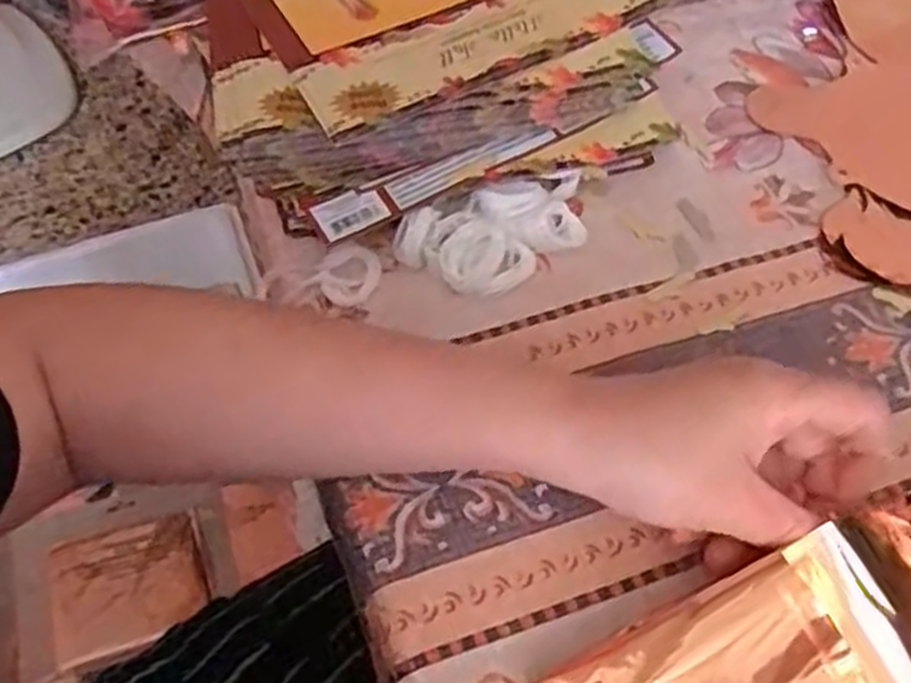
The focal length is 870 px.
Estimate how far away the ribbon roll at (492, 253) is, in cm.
42.0
